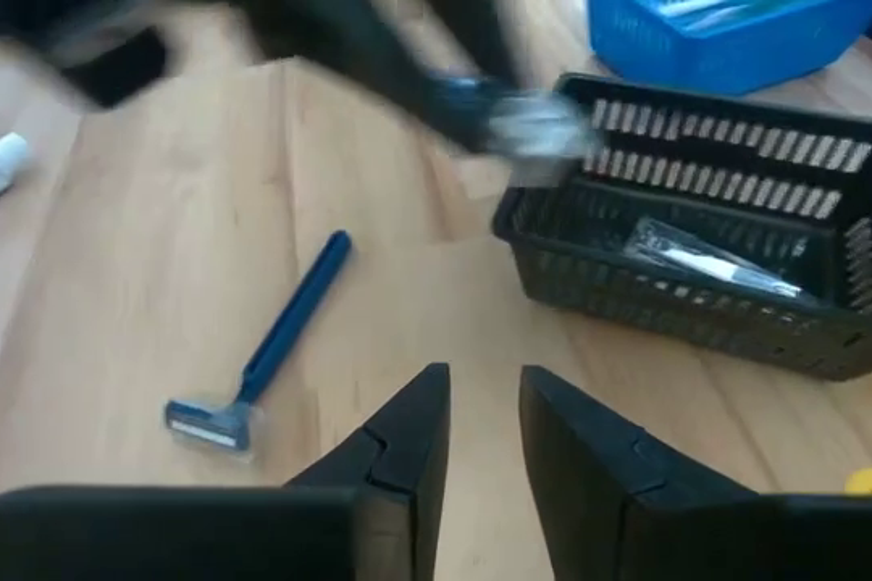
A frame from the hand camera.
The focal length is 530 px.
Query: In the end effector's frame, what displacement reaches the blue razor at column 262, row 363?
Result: 0.087 m left / 0.048 m down / 0.098 m forward
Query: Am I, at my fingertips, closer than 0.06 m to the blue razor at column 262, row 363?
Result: no
